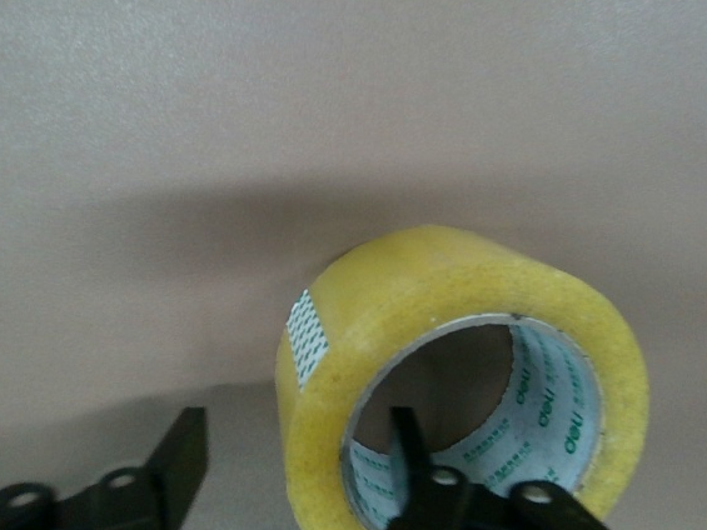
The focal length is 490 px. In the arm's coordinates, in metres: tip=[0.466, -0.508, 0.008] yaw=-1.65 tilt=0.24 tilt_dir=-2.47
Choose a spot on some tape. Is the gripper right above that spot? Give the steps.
Tape: pixel (449, 316)
Going straight down, the gripper lands at: (297, 431)
Gap right in the picture ≈ 0.036 m
Gap up in the picture ≈ 0.054 m
Picture right, in the arm's axes = (cos(yaw), sin(yaw)) = (cos(-1.65), sin(-1.65)) = (-0.079, -0.997)
Picture up, in the arm's axes = (-sin(yaw), cos(yaw)) = (0.997, -0.079)
Move = gap right × picture right + gap up × picture up = 0.036 × (-0.079, -0.997) + 0.054 × (0.997, -0.079) = (0.051, -0.040) m
Goal = tip + move = (0.466, -0.508) + (0.051, -0.040) = (0.517, -0.548) m
Length of the move = √(0.051² + (-0.040)²) = 0.065 m
Lined up (within 0.02 m)? 0.065 ≥ 0.02, so no
